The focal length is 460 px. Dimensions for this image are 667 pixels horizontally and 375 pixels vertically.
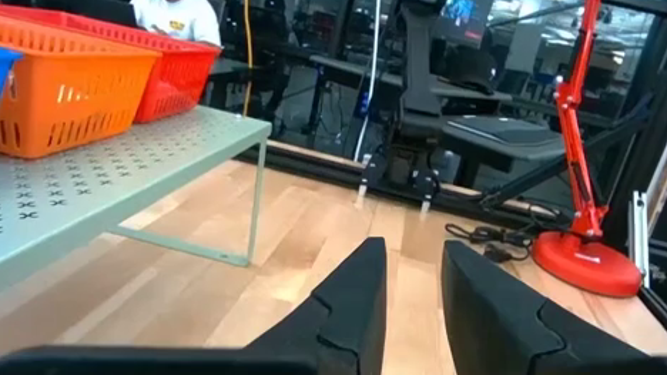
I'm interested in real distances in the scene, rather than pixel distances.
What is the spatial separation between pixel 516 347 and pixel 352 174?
0.841m

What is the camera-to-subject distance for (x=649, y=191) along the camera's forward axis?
0.772 meters

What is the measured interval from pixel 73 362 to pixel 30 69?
9.75 inches

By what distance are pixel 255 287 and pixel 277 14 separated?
2.808 m

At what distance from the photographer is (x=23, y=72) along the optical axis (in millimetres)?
237

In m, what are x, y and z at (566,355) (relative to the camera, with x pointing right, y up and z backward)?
(0.029, -0.021, -0.056)

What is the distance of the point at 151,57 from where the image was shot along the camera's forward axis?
32.5 cm

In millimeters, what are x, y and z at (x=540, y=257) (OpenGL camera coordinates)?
(327, -110, -706)

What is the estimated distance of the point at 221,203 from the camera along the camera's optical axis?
65.3 cm

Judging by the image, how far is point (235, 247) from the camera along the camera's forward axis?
0.538 metres

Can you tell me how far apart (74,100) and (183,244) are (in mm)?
266

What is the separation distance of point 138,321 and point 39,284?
0.304 feet

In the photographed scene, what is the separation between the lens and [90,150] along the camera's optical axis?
0.270 m

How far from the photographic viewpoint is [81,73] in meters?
0.267

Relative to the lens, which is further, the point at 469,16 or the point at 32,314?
the point at 469,16

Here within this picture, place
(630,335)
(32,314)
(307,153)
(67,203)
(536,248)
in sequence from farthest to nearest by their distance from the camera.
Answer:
(307,153) → (536,248) → (630,335) → (32,314) → (67,203)

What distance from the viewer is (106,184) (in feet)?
0.748

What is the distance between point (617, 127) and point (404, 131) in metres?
0.372

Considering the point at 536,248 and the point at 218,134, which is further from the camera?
the point at 536,248

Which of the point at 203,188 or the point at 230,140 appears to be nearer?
the point at 230,140

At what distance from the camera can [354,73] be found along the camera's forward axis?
147.6 cm

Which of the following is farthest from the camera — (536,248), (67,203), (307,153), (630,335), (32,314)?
(307,153)

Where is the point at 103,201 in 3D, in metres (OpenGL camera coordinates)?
(-0.100, -0.006, -0.208)
